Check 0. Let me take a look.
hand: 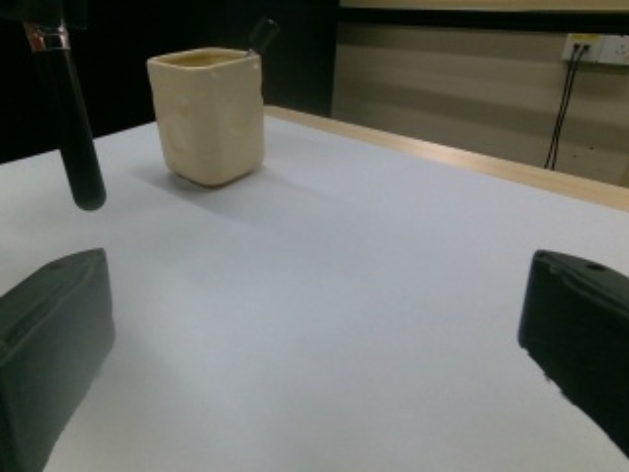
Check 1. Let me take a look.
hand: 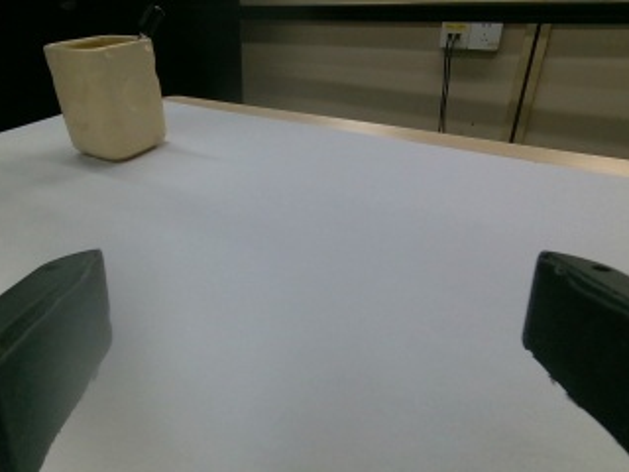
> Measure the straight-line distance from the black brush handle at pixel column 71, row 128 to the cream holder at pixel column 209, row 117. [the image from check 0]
The distance is about 167 millimetres.
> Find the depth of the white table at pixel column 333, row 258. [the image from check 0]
I'd say 295 millimetres.
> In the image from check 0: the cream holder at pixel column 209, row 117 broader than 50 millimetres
yes
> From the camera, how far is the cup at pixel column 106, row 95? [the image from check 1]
About 395 millimetres.
